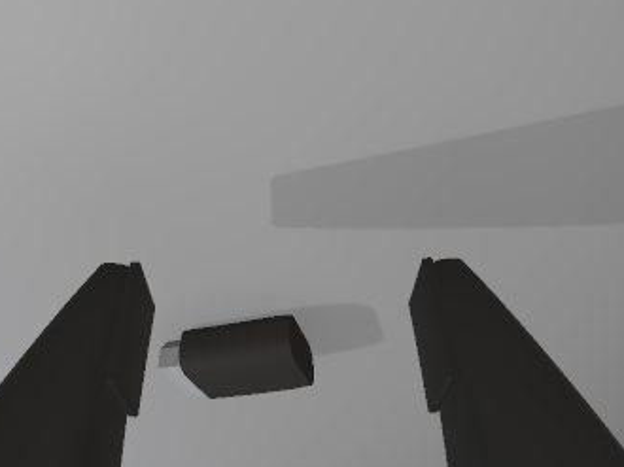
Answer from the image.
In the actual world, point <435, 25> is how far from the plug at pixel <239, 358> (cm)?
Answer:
Approx. 10.7 cm.
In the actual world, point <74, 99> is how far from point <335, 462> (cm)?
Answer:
Approx. 25.4 cm.
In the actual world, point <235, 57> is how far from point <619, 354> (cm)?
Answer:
Approx. 22.2 cm.
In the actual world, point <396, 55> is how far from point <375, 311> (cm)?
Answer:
Approx. 8.8 cm.
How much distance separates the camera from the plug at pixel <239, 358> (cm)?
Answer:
Approx. 15.0 cm.
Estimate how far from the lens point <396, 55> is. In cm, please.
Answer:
Approx. 9.5 cm.
